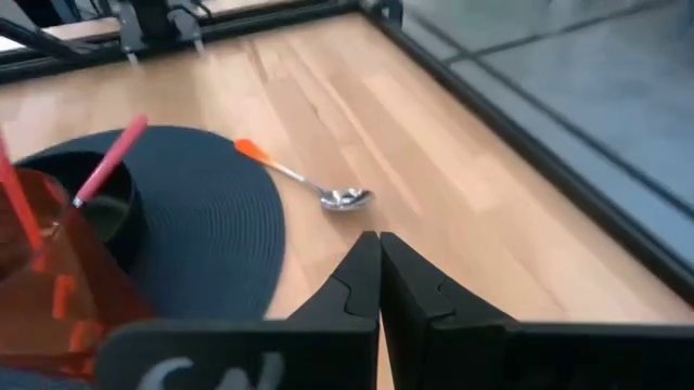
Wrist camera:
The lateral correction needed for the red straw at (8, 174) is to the left.
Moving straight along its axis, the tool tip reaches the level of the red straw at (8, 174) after 7.4 centimetres.
